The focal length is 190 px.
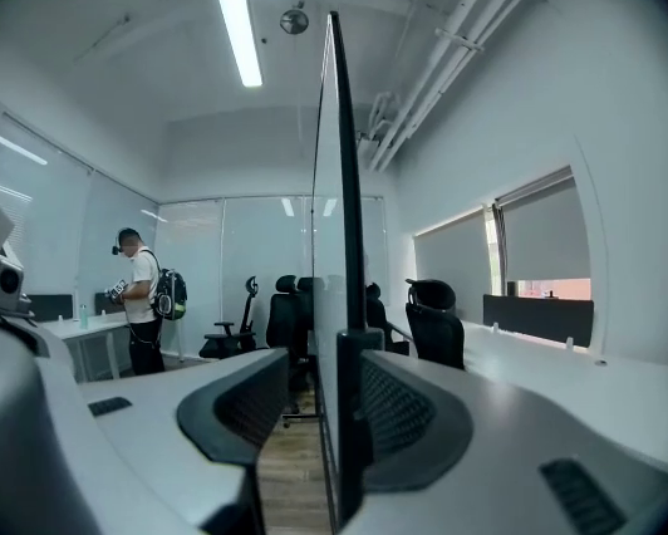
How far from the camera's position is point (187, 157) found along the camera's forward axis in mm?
2257

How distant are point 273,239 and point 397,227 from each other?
1.799 metres

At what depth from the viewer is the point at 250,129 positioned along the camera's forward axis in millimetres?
2377

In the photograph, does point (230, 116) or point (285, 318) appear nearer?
point (285, 318)

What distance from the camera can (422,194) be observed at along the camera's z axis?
219.0cm

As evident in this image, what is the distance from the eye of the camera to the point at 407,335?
1.433 m

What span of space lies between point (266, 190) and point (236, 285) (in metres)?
1.406

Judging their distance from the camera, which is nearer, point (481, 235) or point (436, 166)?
point (481, 235)

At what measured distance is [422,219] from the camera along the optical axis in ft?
7.411

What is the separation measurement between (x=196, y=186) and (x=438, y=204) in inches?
129.88

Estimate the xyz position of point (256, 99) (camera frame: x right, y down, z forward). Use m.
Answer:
(-1.079, -2.415, 2.036)

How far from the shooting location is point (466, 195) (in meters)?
1.509

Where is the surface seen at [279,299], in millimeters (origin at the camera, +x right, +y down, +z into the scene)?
(-575, 342, 1937)

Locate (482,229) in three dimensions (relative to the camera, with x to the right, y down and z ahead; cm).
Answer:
(134.7, -33.5, 146.1)

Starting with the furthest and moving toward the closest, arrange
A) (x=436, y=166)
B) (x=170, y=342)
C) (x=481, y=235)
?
(x=170, y=342), (x=436, y=166), (x=481, y=235)

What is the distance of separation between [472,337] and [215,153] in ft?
12.314

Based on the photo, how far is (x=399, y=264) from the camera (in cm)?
269.9

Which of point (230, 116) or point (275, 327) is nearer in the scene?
point (275, 327)

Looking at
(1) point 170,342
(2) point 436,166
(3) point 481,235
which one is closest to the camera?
(3) point 481,235

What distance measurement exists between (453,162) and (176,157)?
3886 millimetres

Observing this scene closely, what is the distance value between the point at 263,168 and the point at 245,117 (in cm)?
103.7

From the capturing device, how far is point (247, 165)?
2410 millimetres

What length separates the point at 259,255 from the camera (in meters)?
2.457
